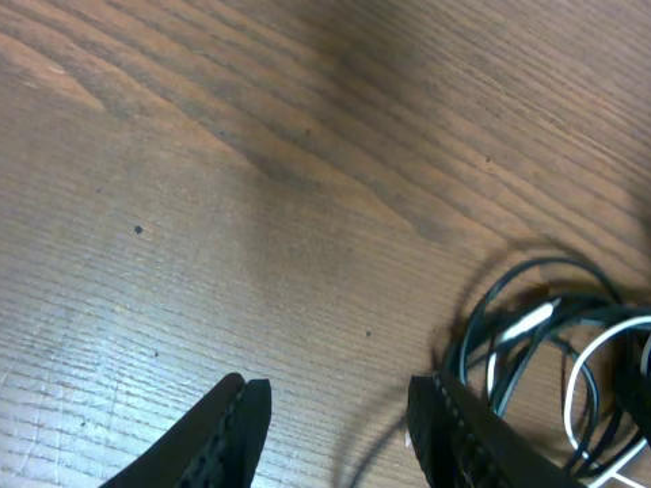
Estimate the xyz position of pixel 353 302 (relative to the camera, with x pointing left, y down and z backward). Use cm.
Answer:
(-1.4, 3.0, -22.6)

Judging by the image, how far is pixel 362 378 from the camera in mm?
227

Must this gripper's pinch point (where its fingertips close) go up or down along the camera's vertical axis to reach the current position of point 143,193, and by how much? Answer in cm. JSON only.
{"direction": "up", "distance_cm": 5.7}

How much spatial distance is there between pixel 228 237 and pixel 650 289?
258 mm

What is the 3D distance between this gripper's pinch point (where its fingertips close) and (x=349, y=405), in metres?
0.140

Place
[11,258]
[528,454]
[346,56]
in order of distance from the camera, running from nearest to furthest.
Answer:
[528,454]
[11,258]
[346,56]

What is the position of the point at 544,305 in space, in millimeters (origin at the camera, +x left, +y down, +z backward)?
(-126, 36, -249)

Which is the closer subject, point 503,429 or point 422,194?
point 503,429

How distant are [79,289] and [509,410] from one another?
9.12 inches

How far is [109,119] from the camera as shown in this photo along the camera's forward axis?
0.202 meters

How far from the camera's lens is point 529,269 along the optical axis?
24.9cm

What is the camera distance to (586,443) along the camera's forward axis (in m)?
0.256

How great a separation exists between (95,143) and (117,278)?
0.204ft

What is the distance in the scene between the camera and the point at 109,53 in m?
0.202

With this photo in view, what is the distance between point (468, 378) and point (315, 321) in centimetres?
9.3

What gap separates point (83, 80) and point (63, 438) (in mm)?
161

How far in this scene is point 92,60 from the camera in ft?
0.660

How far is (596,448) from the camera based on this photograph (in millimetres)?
258

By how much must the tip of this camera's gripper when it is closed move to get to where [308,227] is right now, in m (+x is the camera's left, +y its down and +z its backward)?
(0.010, -0.042, -0.126)

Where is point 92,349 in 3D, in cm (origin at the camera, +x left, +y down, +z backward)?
(10.5, 4.8, -20.0)

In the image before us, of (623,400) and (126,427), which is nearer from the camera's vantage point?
(126,427)

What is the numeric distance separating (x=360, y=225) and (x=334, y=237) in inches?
0.59

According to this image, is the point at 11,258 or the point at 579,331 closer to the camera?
the point at 11,258

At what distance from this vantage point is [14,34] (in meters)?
0.194

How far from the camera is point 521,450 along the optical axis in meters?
0.063

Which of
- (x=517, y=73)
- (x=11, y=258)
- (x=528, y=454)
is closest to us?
(x=528, y=454)

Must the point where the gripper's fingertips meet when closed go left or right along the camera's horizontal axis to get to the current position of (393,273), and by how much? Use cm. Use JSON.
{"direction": "right", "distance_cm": 3.5}
